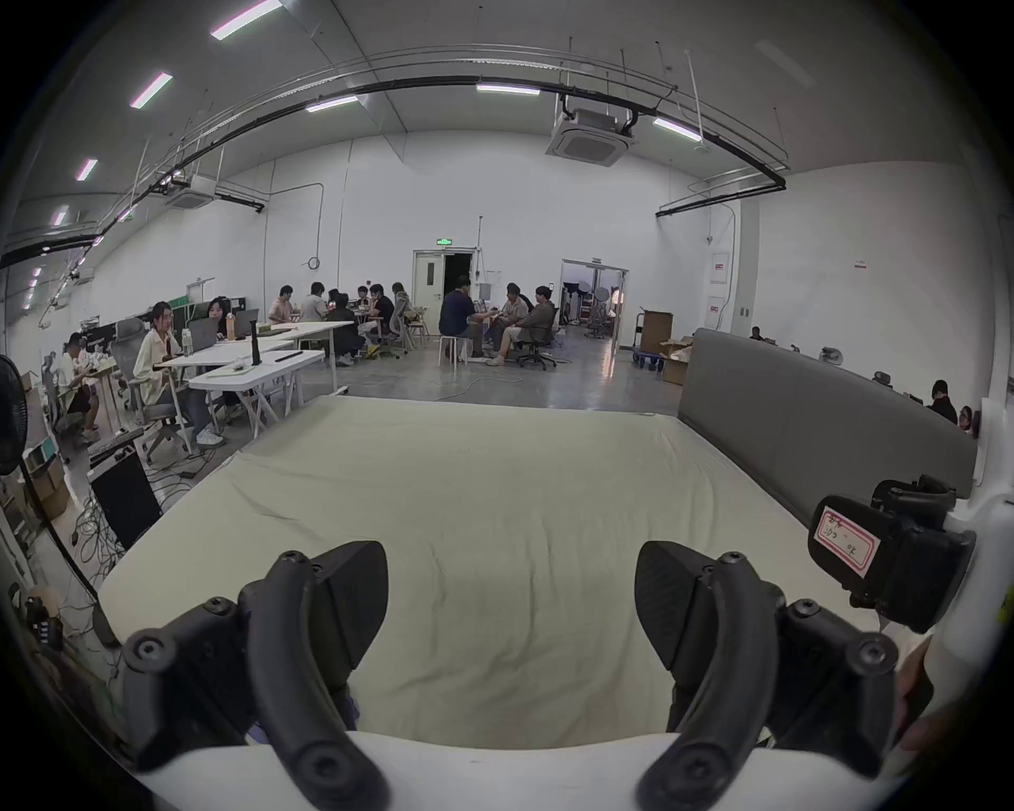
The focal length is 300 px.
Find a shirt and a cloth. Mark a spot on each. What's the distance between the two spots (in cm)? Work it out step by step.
Shirt: pixel (456, 308), depth: about 381.6 cm
Cloth: pixel (315, 308), depth: about 390.4 cm
Offset across the image: about 231.4 cm
Depth offset = 390.4 - 381.6 = 8.8 cm
Total distance = sqrt(offset across the image^2 + depth offset^2) = sqrt(231.4^2 + 8.8^2) = 231.6 cm
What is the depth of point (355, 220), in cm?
573.4
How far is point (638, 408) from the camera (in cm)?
319.5
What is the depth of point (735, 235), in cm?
528.5
